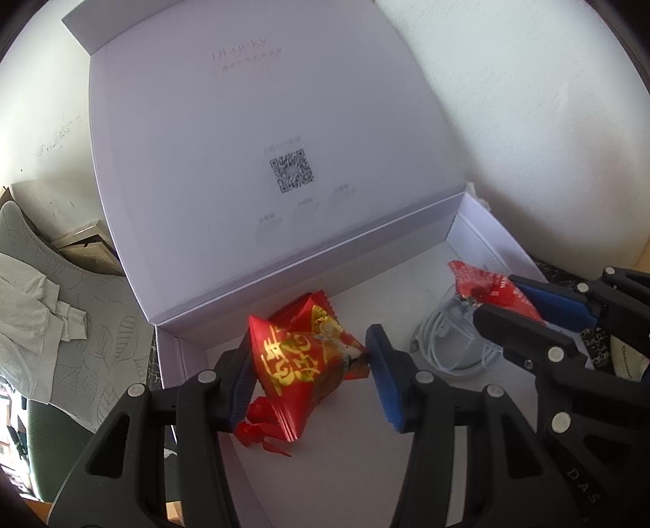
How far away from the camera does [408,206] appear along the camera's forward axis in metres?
0.137

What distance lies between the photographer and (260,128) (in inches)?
4.52

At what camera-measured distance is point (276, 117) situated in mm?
115

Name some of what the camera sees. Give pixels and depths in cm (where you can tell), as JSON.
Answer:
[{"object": "QR code", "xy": [293, 170], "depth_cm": 12.1}, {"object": "snack packet", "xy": [309, 353], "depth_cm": 8.4}, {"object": "coiled white cable", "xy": [451, 345]}]

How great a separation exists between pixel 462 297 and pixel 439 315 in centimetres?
4.7

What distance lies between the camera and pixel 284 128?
0.117 meters

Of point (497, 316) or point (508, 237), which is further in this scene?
point (508, 237)

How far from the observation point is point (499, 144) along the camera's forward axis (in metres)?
0.128

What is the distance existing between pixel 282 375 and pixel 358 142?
0.119 m

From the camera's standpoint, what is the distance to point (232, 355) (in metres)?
0.089

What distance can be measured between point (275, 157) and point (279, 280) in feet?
0.216

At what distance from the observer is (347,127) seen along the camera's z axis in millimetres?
122

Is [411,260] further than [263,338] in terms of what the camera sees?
Yes

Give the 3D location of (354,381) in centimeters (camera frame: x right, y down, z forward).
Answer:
(2.4, 7.6, 14.3)

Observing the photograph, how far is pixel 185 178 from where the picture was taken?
11.2cm

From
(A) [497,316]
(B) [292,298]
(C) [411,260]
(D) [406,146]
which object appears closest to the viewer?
(A) [497,316]

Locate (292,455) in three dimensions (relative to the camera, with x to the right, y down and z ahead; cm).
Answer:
(-1.5, 12.2, 12.1)

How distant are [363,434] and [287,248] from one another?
12.1 centimetres
